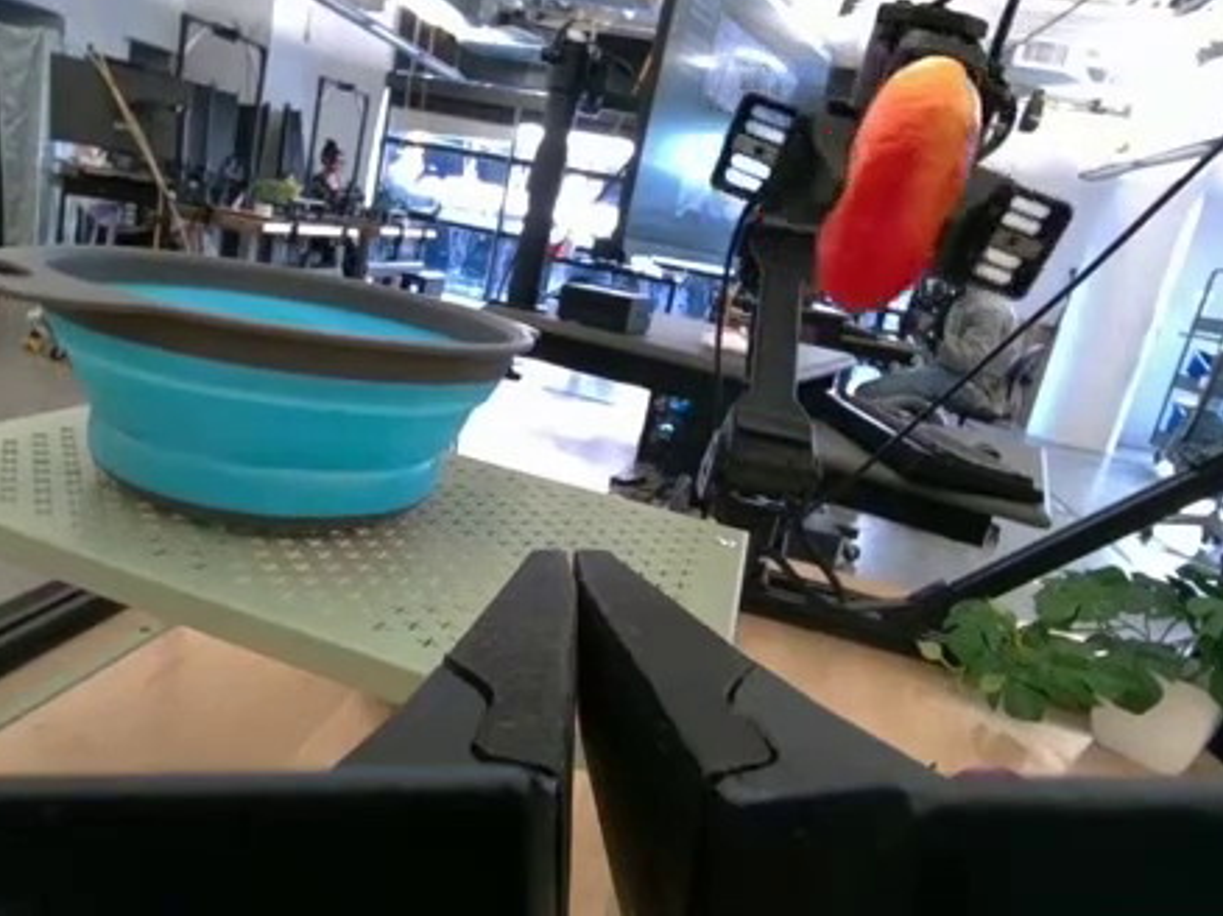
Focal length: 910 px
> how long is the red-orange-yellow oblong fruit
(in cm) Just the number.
11.9
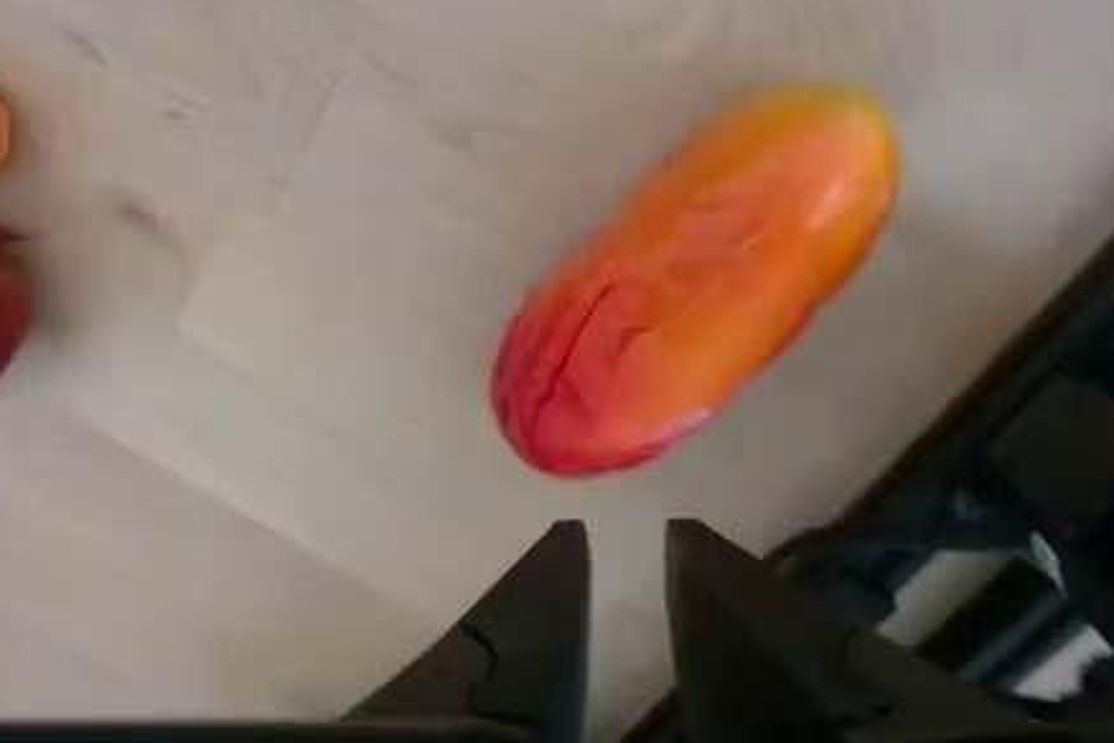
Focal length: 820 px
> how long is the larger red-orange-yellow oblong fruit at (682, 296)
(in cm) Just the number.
11.5
